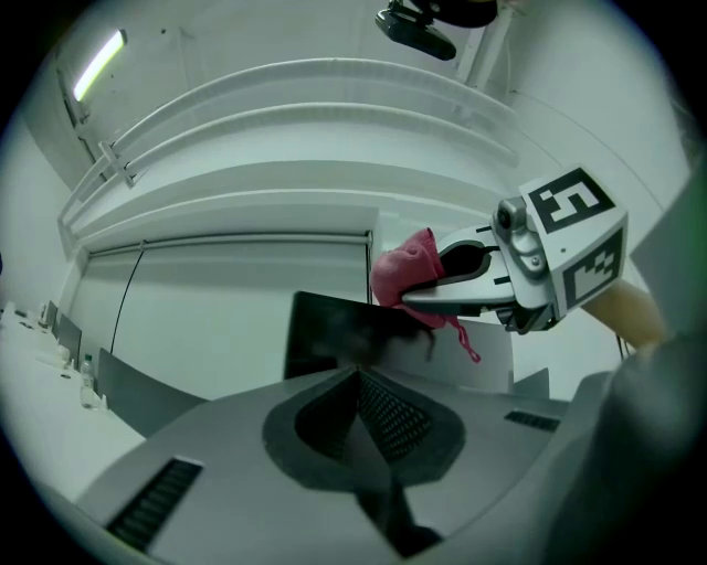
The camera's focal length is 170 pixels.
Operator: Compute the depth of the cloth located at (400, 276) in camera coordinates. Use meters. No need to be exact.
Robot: Around 0.15 meters.
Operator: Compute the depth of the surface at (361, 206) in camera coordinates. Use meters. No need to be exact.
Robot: Around 0.72 meters.
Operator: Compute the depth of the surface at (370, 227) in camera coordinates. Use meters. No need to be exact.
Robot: Around 0.82 meters.
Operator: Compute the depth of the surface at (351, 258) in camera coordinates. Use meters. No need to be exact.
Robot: Around 0.83 meters.
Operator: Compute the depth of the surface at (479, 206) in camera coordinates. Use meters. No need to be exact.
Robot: Around 0.85 meters.
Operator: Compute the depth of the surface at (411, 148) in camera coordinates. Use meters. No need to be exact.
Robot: Around 0.80 meters.
